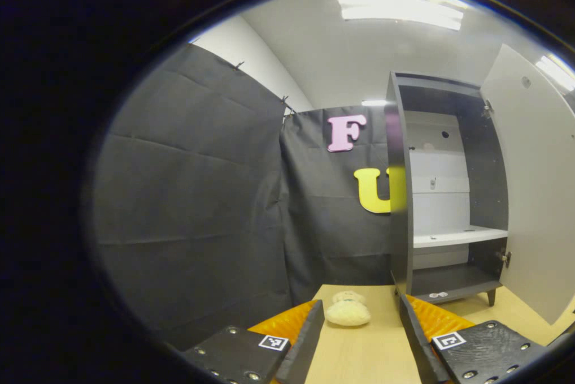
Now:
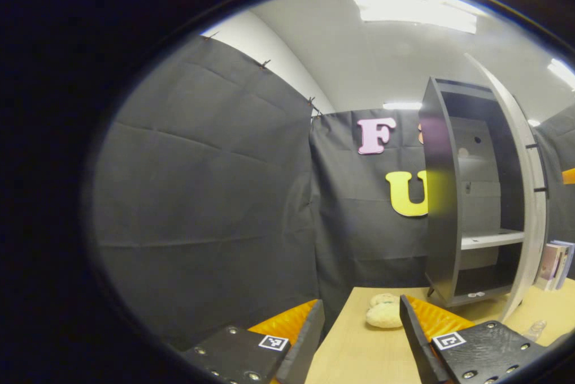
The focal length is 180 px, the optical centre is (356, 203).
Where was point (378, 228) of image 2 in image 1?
[345, 225]
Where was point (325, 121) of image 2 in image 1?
[297, 119]
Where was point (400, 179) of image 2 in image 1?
[368, 176]
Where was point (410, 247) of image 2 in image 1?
[379, 244]
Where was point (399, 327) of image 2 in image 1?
[360, 325]
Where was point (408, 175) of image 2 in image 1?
[377, 172]
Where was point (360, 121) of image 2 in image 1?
[330, 119]
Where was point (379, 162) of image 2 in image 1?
[348, 159]
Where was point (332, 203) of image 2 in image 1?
[300, 201]
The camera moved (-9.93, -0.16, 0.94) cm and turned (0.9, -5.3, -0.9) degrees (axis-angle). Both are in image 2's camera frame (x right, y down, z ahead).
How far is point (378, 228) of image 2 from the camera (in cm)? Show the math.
Same point in image 1: (345, 225)
Lens distortion: small
Without the rotation = (345, 225) rotated by (-0.9, 5.3, 0.9) degrees = (361, 228)
Shift in x = 361 - 378 = -17 px
Pixels from centre = 361 - 356 = 5 px
Depth = (focal length * move right - pixels from centre * move ahead) / shift = (180 * (-9.93) - 5 * 0.94) / (-17) = (-1787.4 - 4.7) / (-17) = -1792.1 / (-17) = 105.4 cm
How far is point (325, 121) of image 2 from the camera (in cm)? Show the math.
Same point in image 1: (297, 119)
Lens distortion: too large to triangulate
Estimated depth ~ 130.0 cm
